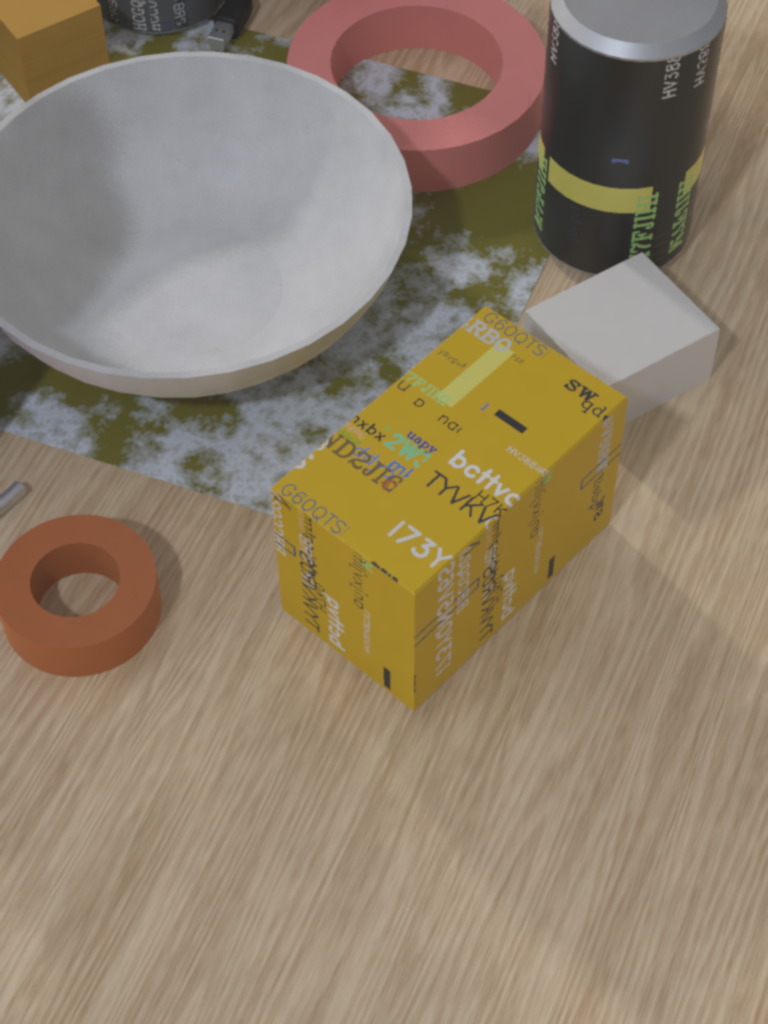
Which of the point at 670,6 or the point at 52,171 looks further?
the point at 52,171

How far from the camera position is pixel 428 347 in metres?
0.752

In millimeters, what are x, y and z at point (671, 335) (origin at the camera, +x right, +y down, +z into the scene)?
(110, -68, 716)

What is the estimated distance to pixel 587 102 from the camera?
70.0 cm

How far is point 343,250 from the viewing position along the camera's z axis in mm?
763

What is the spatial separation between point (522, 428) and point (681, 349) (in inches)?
4.30

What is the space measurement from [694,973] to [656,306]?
26.2 cm

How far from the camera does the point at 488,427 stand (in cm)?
63.3

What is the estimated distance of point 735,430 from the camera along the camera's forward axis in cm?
72.6

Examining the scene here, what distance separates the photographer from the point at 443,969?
0.596 metres

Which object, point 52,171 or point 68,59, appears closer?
point 52,171

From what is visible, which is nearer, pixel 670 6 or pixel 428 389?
pixel 428 389

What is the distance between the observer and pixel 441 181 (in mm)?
801

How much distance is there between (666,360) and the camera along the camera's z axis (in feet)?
2.334

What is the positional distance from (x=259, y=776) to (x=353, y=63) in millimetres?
366

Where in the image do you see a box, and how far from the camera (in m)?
(447, 504), 0.614 m

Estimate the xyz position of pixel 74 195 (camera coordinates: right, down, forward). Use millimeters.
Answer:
(-129, -132, 780)

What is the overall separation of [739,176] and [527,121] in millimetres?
95
